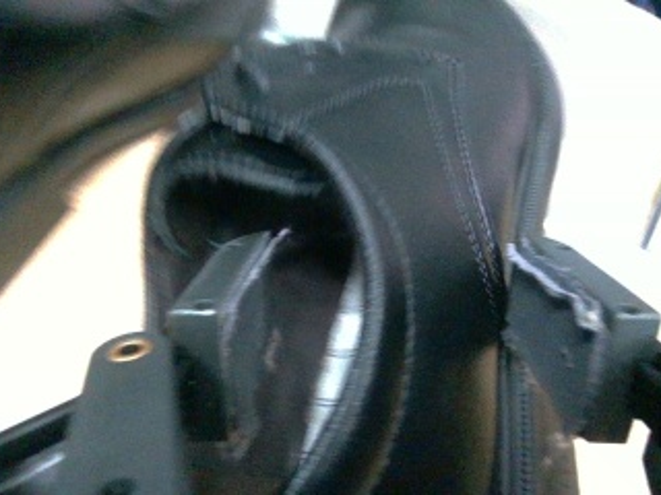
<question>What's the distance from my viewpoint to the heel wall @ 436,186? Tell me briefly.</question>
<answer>Maybe 10.9cm.</answer>
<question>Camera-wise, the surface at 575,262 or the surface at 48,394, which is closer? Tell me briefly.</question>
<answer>The nearer one is the surface at 575,262.</answer>
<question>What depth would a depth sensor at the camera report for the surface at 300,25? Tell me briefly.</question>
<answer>I'd say 29.5cm.</answer>
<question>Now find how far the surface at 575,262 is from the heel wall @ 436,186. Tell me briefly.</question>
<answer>Looks like 3.7cm.</answer>
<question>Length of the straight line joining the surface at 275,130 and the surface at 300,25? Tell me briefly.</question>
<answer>I get 22.5cm.</answer>
